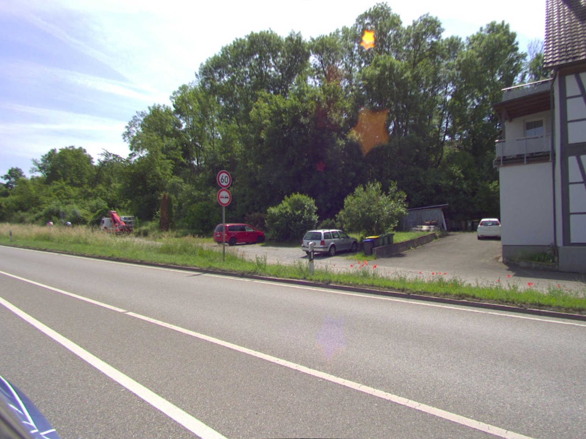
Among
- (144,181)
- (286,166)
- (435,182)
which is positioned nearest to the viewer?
(435,182)

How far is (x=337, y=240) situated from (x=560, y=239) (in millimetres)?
10536

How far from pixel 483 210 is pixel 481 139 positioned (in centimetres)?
1797

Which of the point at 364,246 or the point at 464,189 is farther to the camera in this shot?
the point at 464,189

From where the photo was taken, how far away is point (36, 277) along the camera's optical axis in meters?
11.4

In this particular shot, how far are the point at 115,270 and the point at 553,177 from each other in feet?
59.6

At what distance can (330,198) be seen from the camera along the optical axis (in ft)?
121

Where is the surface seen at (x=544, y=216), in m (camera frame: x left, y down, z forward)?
(-11.25, -0.15, 15.91)

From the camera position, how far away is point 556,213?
1563cm

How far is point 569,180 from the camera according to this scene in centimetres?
1398

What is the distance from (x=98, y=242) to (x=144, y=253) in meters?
6.75

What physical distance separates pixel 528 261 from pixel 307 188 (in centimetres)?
2335

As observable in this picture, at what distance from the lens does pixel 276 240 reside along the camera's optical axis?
29.9 m

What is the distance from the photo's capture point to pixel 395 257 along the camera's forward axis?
20.0 metres

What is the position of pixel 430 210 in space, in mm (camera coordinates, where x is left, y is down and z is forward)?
(-13839, -930, 36192)

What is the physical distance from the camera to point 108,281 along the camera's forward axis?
33.4 ft

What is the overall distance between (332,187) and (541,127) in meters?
20.3

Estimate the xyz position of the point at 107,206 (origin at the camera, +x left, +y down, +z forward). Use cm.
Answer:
(3080, -211, 6223)

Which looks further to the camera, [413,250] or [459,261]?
[413,250]

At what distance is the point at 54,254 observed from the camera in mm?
20585

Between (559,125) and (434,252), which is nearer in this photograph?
(559,125)

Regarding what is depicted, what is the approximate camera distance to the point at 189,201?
5401cm

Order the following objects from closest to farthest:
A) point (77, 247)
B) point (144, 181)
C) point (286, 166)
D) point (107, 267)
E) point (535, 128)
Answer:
1. point (107, 267)
2. point (535, 128)
3. point (77, 247)
4. point (286, 166)
5. point (144, 181)
